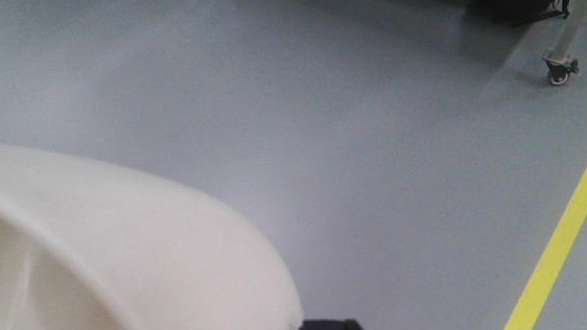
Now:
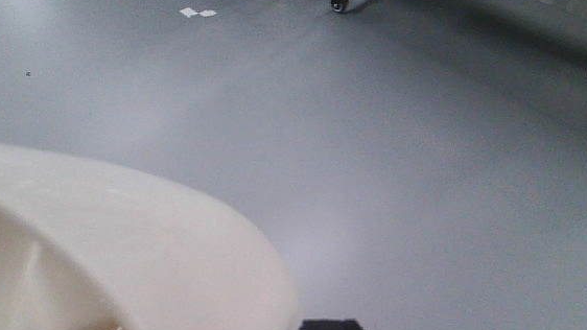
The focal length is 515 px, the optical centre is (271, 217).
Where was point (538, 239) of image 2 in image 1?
[422, 138]
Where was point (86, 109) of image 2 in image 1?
[8, 86]
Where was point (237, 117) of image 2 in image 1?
[155, 76]
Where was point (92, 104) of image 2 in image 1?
[14, 81]
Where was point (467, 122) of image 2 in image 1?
[356, 57]
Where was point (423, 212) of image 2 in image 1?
[328, 131]
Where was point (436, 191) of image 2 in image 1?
[336, 114]
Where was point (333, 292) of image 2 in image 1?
[262, 203]
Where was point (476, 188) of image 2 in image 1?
[369, 107]
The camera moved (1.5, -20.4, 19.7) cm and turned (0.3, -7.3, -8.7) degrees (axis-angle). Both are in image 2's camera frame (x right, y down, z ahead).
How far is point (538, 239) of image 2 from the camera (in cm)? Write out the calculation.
In image 1: (422, 138)
Lens distortion: small
Without the rotation = (422, 138) rotated by (-0.3, 7.3, 8.7) degrees = (507, 167)
Shift in y = 167 - 239 = -72 px
Pixels from centre = 167 - 217 = -50 px
Depth = (focal length · move down - pixels from centre · move ahead) / shift = (515 · (-20.4) - (-50) · 19.7) / (-72) = (-10506 - (-985)) / (-72) = -9521 / (-72) = 132.2 cm
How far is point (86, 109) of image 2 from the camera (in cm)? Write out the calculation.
In image 1: (8, 86)
Lens distortion: small
Without the rotation = (8, 86) rotated by (-0.3, 7.3, 8.7) degrees = (107, 64)
Shift in y = 64 - 109 = -45 px
Pixels from centre = 64 - 217 = -153 px
Depth = (focal length · move down - pixels from centre · move ahead) / shift = (515 · (-20.4) - (-153) · 19.7) / (-45) = (-10506 - (-3014.1)) / (-45) = -7491.9 / (-45) = 166.5 cm
